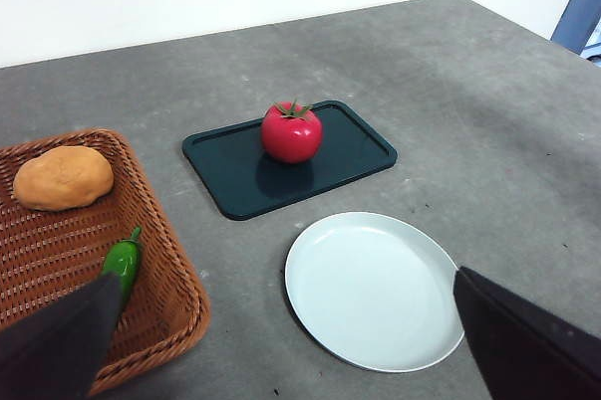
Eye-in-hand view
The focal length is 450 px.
| lateral move to align with the green pepper | left: 15.4 centimeters |
| distance camera to the green pepper | 41.9 centimeters |
| tool tip to the tomato | 44.0 centimeters |
